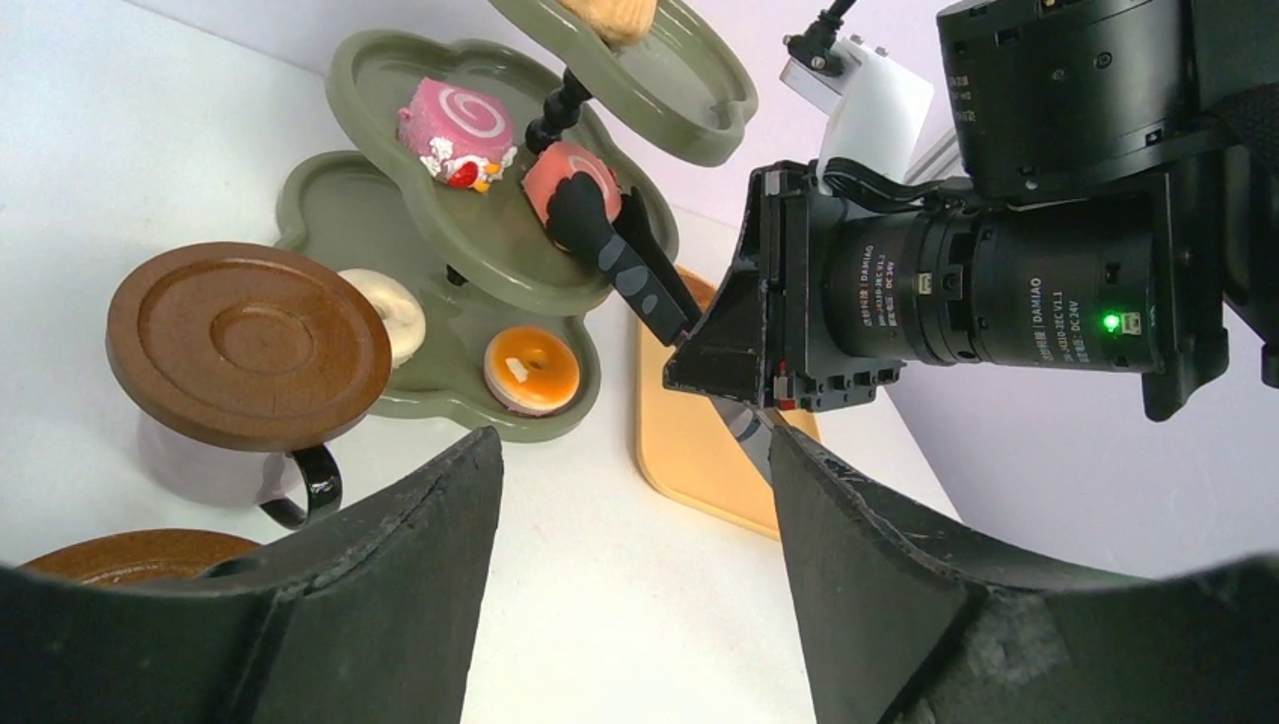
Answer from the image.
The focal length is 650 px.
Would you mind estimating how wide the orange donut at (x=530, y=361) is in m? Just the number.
0.069

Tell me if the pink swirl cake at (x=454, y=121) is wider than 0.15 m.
No

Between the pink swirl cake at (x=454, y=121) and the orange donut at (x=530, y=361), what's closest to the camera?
pink swirl cake

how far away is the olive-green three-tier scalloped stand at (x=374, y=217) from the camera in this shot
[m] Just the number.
0.496

